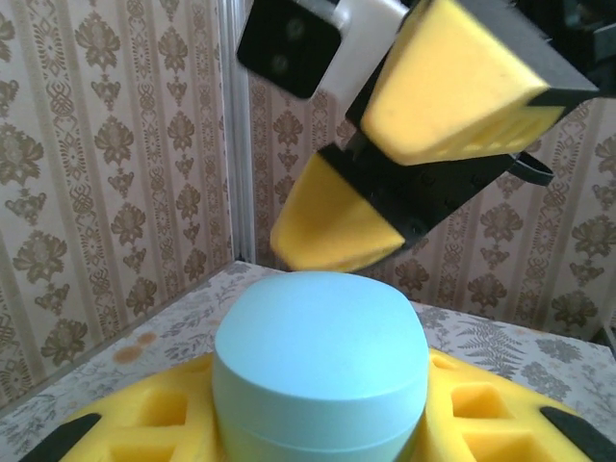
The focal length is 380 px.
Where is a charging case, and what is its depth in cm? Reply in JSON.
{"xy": [320, 371], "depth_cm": 5.4}
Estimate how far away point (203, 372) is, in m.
0.073
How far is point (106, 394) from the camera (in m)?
0.481
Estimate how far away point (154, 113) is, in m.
0.626
